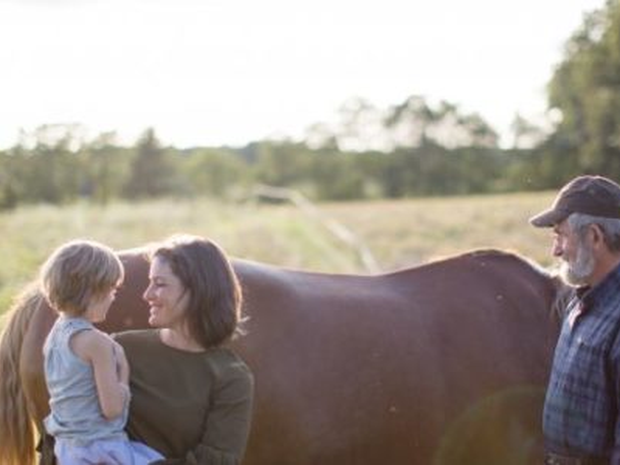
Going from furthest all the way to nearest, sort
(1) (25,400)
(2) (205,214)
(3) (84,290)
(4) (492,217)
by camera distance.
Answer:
(2) (205,214) > (4) (492,217) > (1) (25,400) > (3) (84,290)

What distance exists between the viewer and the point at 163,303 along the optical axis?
2705mm

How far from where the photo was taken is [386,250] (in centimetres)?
1473

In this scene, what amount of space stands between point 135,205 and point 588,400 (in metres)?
25.8

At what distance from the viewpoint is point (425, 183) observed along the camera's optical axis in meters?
65.1

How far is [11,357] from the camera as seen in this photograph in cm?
362

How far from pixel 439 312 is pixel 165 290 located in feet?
6.42

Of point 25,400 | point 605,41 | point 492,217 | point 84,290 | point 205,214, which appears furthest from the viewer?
point 605,41

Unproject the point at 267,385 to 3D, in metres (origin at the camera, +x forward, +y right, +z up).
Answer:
(3.63, -0.21, -0.74)

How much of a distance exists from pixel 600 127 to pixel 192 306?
136 ft

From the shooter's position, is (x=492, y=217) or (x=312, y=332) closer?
(x=312, y=332)

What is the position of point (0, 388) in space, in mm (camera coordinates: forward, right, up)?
(3606, -1468, -740)

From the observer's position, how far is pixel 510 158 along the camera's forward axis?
59623 millimetres

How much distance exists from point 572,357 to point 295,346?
143 cm

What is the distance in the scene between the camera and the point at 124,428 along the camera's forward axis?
9.17 ft

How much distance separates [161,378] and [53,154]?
67.5 ft

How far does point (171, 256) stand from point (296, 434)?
1345 mm

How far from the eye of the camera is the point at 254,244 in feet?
52.7

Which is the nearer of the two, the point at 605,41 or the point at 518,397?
the point at 518,397

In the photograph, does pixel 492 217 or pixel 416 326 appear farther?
pixel 492 217

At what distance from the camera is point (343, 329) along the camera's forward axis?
392 centimetres

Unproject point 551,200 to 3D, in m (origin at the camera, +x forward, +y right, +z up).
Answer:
(20.89, 6.83, 0.90)

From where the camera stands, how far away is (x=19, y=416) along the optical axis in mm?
3573
